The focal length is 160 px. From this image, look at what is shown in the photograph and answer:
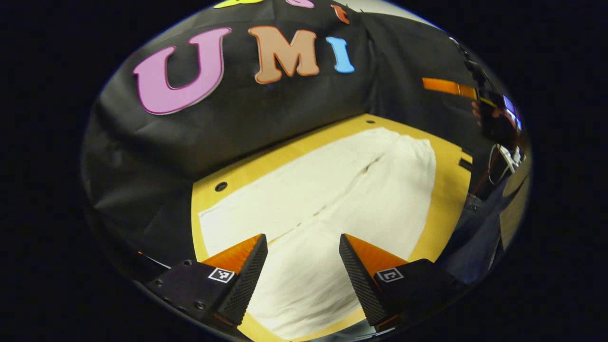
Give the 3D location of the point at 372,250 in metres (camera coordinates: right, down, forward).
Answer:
(0.054, 0.069, 0.098)

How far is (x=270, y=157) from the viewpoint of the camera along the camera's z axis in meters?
0.515

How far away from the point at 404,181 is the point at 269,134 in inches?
17.20

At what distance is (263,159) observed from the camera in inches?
20.22

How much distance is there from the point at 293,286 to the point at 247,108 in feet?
1.626

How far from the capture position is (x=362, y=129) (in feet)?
2.086

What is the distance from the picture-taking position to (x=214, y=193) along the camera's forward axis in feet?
1.304

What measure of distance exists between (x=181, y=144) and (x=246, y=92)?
0.826 ft

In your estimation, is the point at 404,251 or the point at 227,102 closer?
the point at 404,251

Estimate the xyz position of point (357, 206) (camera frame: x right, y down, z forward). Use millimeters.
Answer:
(111, 76, 293)

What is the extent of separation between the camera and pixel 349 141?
0.540 metres

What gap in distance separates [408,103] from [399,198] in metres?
0.691

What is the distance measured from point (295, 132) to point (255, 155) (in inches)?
6.93

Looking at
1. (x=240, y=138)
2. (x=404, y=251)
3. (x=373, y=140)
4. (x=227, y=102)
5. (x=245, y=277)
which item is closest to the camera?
(x=245, y=277)

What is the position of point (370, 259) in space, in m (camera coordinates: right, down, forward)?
(0.047, 0.070, 0.085)

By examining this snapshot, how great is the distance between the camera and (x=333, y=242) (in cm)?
24.3

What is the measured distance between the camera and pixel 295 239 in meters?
0.263

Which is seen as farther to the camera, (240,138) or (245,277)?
(240,138)

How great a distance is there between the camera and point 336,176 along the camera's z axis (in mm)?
387

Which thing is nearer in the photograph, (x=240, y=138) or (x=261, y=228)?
(x=261, y=228)

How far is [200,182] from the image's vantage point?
449 millimetres

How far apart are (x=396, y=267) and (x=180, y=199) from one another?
582 millimetres

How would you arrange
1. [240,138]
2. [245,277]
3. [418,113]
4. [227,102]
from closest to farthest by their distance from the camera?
[245,277], [227,102], [240,138], [418,113]
